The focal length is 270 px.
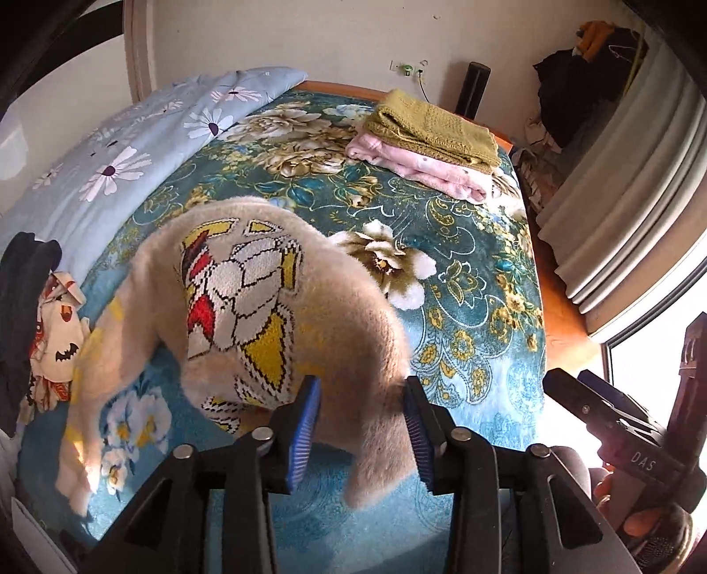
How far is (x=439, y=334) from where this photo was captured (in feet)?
1.057

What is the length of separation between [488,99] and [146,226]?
195.3 centimetres

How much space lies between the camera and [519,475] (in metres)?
0.062

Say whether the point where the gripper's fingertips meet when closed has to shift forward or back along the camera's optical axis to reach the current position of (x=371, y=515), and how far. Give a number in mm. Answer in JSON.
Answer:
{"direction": "forward", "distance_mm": 81}

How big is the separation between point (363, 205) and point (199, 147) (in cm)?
43.1

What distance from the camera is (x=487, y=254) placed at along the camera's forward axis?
1.349ft

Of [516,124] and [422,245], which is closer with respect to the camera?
[422,245]

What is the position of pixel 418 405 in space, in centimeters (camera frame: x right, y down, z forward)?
(2.3, 3.6, 9.6)

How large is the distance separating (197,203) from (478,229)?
1.650 ft

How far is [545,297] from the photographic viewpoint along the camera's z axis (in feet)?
3.207

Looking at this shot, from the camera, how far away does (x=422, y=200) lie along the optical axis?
1.456 feet

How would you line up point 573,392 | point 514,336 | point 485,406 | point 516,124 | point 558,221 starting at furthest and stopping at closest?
1. point 516,124
2. point 558,221
3. point 514,336
4. point 485,406
5. point 573,392

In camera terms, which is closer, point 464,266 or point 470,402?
point 470,402

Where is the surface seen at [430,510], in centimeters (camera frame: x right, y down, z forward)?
(7.6, 20.8, 21.9)

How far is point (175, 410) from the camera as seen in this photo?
238 mm

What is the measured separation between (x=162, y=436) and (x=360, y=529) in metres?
0.234

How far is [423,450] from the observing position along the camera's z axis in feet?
0.264

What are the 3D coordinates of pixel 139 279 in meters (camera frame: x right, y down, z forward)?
(-0.281, -0.040, 0.264)

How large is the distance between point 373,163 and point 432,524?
584mm

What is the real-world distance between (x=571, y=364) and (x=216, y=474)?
1.204 metres

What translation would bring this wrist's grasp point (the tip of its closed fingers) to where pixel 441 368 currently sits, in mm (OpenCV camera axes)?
(97, 33, 169)

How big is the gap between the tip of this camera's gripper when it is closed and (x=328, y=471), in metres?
0.161

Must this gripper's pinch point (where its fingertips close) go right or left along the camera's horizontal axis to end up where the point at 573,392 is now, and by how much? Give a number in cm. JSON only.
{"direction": "right", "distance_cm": 12.8}

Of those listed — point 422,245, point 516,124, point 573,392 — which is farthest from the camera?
point 516,124

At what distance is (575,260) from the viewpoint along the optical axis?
35.82 inches

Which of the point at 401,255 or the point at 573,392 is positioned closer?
the point at 573,392

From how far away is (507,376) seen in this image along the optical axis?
306 mm
